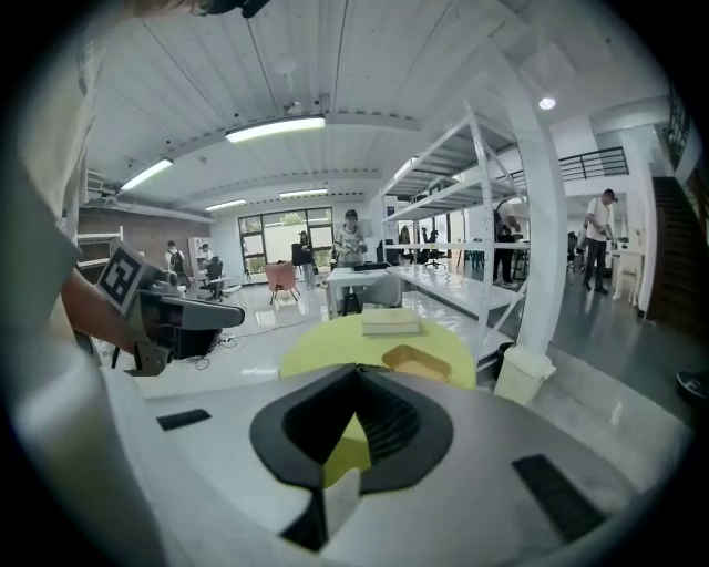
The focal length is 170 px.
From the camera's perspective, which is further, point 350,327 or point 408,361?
point 350,327

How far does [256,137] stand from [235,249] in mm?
3869

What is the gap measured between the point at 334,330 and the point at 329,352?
0.153 m

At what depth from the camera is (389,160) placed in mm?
3069

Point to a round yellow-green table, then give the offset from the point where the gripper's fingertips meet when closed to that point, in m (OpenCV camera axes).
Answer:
[332, 349], offset (-0.074, 0.187, 0.431)

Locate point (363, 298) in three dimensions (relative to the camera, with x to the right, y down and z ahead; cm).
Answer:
(6.5, 18.0, 150.4)

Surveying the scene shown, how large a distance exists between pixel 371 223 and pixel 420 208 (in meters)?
3.966

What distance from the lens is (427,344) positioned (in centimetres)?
52.0

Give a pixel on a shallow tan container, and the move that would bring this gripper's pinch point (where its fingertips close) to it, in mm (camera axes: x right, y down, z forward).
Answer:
[415,360], offset (177, 183, 331)

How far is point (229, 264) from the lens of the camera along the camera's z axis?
471.0 centimetres

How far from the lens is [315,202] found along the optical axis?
4.883 m

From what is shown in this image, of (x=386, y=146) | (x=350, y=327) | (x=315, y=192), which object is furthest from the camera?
(x=315, y=192)

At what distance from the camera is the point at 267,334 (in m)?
2.073

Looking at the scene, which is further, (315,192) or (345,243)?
(315,192)

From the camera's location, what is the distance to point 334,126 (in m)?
1.751

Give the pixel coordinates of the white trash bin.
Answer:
(523,374)

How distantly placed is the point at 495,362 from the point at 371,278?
130.3cm

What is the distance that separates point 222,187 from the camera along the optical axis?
314.5 centimetres

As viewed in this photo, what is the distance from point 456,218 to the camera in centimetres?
633.5

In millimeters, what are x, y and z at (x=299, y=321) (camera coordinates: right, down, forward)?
(-903, 681, 2514)
